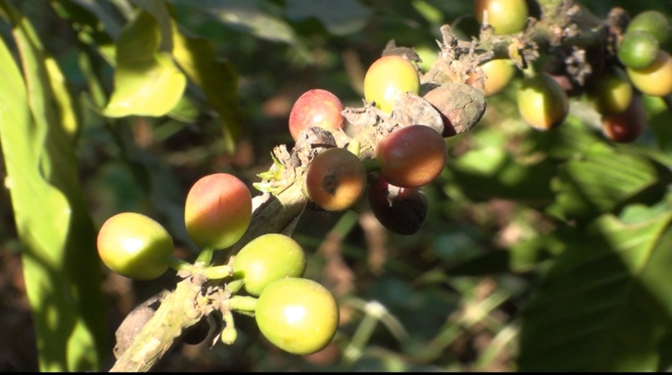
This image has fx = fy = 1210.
How much is the width of the red coffee cherry at pixel <218, 211>? Answer in m. Reply in plain English.
Something like 0.014 m.

Please work out how wide the coffee cherry at pixel <134, 245> is. Answer in m. Reply in plain English.
0.014 m

At what distance from the camera does the red coffee cherry at pixel <218, 211> appear? Answer in m. Reply in plain English.
The camera is 0.219 m from the red coffee cherry at pixel <218, 211>.

